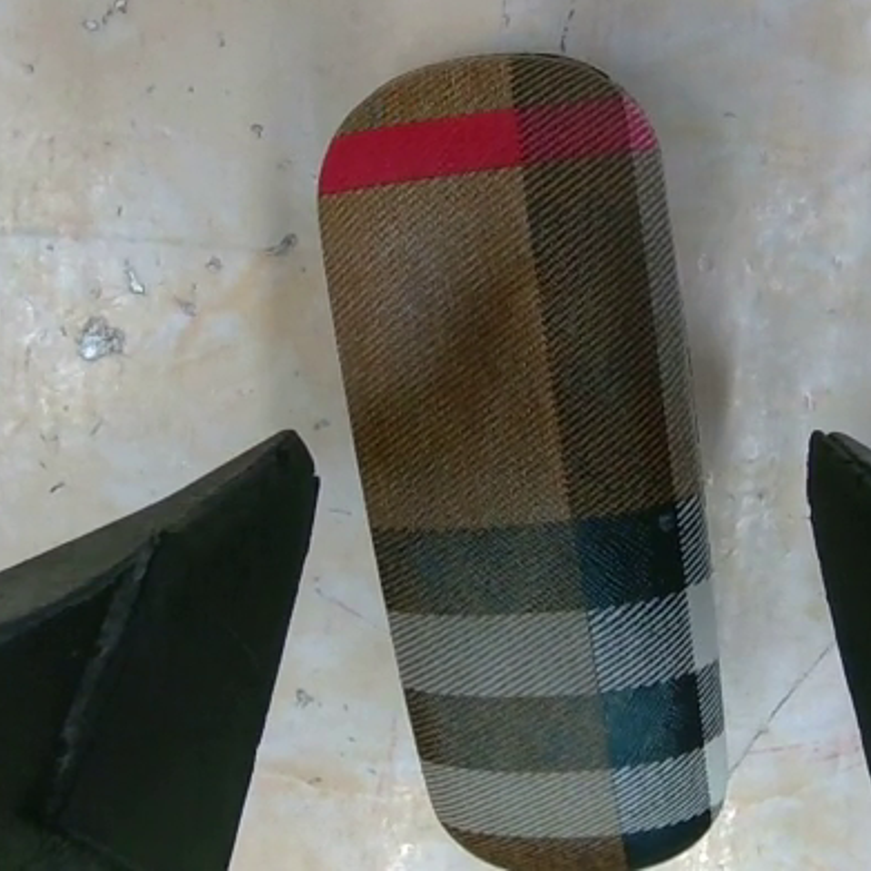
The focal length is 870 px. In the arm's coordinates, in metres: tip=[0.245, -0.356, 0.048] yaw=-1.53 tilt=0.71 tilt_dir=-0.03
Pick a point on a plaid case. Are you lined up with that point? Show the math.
Plaid case: at (497, 359)
Where the gripper would land if it went straight down: (558, 449)
Gap right in the picture ≈ -0.010 m
Gap up in the picture ≈ 0.016 m
Picture right, in the arm's axes = (cos(yaw), sin(yaw)) = (cos(-1.53), sin(-1.53)) = (0.041, -0.999)
Picture up, in the arm's axes = (-sin(yaw), cos(yaw)) = (0.999, 0.041)
Move = gap right × picture right + gap up × picture up = -0.010 × (0.041, -0.999) + 0.016 × (0.999, 0.041) = (0.016, 0.011) m
New position = tip + move = (0.245, -0.356) + (0.016, 0.011) = (0.261, -0.345) m
Distance to move = √(0.016² + 0.011²) = 0.019 m
Lined up (within 0.02 m)? 0.019 < 0.02, so yes
